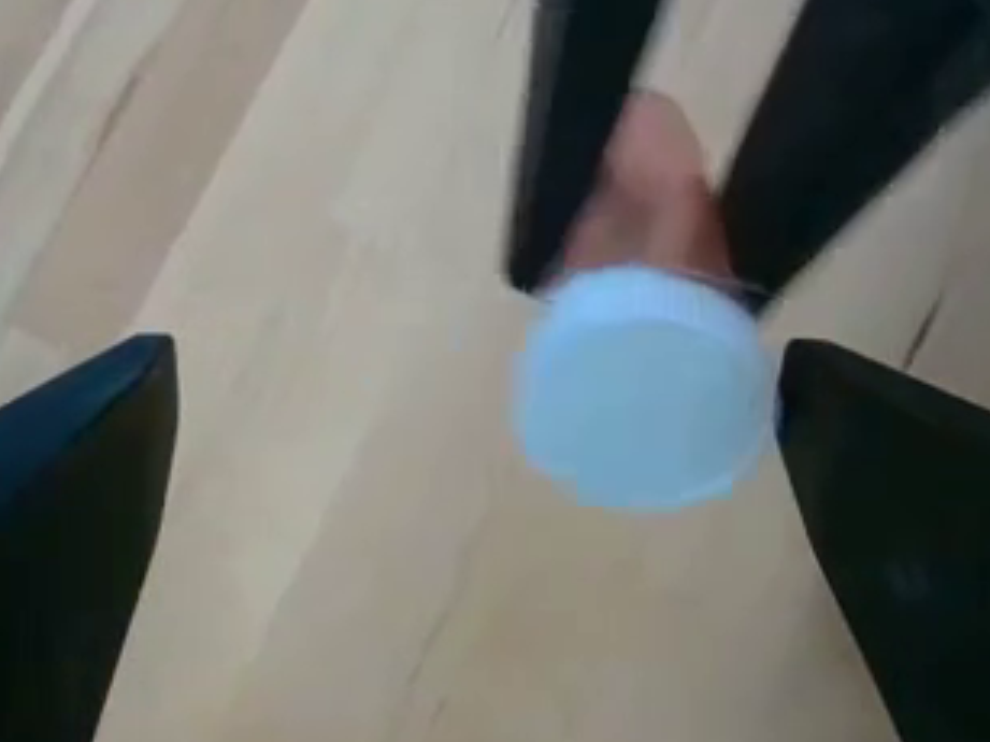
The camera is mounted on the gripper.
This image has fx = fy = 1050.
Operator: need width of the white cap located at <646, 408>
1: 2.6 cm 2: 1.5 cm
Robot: 1
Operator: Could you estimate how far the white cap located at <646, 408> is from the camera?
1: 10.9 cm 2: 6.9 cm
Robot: 1
